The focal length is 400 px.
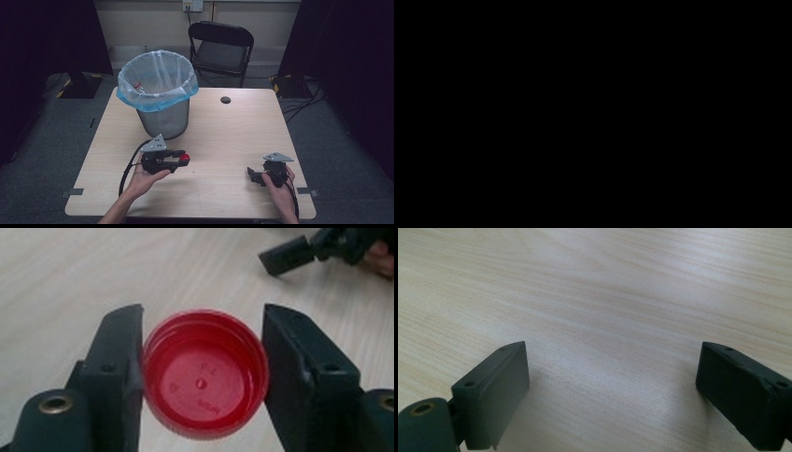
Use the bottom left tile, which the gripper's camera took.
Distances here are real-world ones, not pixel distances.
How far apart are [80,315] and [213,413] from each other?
0.630 ft

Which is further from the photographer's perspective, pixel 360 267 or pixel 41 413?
pixel 360 267

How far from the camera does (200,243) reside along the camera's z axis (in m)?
0.355

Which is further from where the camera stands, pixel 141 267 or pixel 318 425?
pixel 141 267

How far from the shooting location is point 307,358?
0.082 meters

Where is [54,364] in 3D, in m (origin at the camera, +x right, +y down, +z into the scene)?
(-0.085, 0.014, 0.234)

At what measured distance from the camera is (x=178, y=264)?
1.074 feet

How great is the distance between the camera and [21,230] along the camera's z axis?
0.309 meters

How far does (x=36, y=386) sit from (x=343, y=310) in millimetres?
242

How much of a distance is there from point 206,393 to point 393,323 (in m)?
0.289

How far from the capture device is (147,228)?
35.2 cm

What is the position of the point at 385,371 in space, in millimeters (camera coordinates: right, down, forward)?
(132, 22, 296)

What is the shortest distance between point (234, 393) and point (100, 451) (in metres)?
0.034

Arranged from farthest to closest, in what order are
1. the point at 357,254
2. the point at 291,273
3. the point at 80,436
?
the point at 291,273 > the point at 357,254 > the point at 80,436

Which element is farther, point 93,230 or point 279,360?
point 93,230

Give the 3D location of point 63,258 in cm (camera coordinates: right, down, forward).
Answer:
(-10.3, -6.3, 29.9)

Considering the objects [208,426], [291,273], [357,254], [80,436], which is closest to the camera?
[80,436]

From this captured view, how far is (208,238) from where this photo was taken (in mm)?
363

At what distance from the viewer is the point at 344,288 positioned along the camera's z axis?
14.08 inches

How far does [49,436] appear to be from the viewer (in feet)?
0.200

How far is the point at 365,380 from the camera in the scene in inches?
11.27
